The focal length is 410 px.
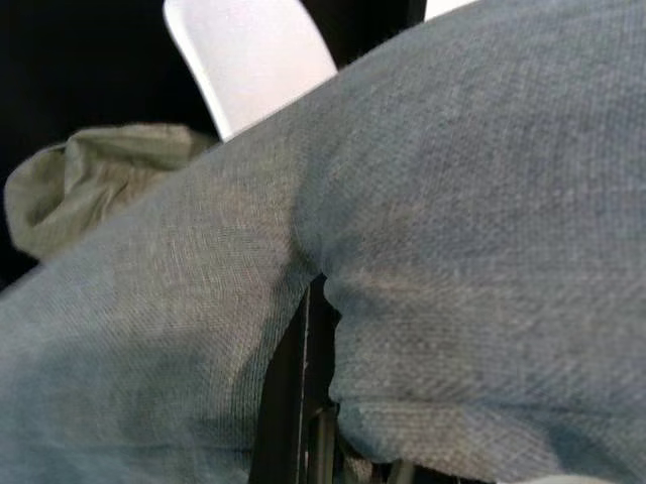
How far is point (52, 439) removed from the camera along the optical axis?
0.386 ft

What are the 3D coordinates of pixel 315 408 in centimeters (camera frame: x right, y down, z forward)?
(-0.2, 2.8, 6.8)

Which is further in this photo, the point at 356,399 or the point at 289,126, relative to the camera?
the point at 289,126

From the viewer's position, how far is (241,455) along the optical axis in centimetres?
9.4

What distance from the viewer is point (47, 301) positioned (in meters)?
0.13

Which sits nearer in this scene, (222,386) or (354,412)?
(354,412)

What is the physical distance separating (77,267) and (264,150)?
0.07 m

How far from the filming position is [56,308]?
0.13 m

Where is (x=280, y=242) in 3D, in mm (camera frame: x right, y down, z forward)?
(-12, 0, 107)

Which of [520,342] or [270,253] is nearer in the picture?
[520,342]

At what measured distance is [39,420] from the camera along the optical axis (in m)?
0.12

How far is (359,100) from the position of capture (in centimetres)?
9.1

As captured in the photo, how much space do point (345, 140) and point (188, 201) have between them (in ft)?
0.18

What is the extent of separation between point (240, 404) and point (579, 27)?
10.0 centimetres

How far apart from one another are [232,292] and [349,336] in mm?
46

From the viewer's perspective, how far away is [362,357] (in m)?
0.07

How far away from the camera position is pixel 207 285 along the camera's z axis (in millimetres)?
108

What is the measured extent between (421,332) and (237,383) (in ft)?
0.17

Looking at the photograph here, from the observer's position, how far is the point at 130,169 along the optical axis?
540 millimetres

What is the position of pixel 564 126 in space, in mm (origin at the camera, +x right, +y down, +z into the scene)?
(36, -17, 62)
